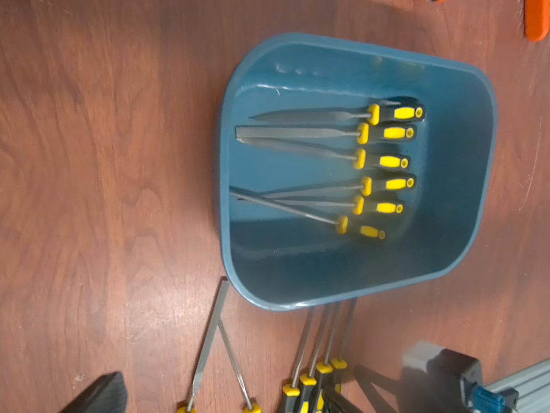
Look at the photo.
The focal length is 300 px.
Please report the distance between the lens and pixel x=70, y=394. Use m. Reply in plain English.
Pixel x=70, y=394 appears at a camera distance of 0.219 m.
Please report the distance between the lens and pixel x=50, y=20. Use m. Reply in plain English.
Pixel x=50, y=20 appears at a camera distance of 0.176 m.
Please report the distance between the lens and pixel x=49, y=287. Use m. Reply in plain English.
Pixel x=49, y=287 appears at a camera distance of 0.200 m.
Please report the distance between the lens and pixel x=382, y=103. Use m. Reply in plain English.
Pixel x=382, y=103 appears at a camera distance of 0.282 m.
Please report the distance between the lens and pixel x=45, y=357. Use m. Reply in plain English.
Pixel x=45, y=357 appears at a camera distance of 0.207 m.
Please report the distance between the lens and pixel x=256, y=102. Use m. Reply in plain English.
Pixel x=256, y=102 appears at a camera distance of 0.233 m.
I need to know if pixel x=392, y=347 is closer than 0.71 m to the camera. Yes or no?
Yes.
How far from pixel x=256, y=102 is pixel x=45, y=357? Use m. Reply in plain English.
Between pixel x=45, y=357 and pixel x=256, y=102, the distance is 0.236 m.
